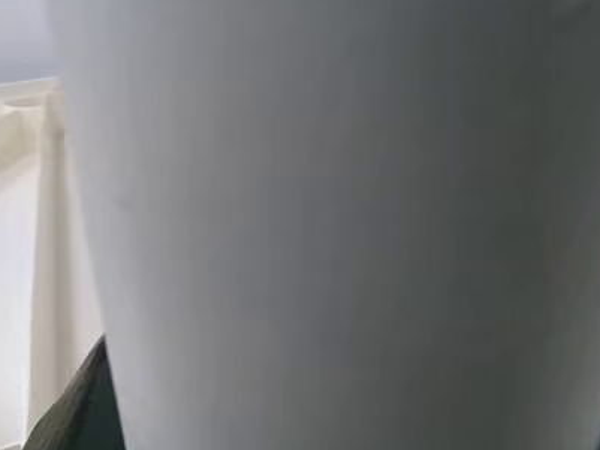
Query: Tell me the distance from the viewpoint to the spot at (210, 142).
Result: 4.4 centimeters
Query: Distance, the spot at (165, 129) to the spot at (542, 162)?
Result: 2.7 centimeters
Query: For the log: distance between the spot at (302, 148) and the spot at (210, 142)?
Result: 0.7 centimeters
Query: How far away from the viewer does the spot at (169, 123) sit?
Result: 4.5 centimeters
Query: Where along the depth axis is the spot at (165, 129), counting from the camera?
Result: 4.5 centimeters
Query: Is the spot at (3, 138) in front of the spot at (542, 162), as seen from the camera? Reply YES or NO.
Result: NO
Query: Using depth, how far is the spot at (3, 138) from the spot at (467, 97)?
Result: 38.3 centimeters
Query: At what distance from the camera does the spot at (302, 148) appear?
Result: 4.2 centimeters
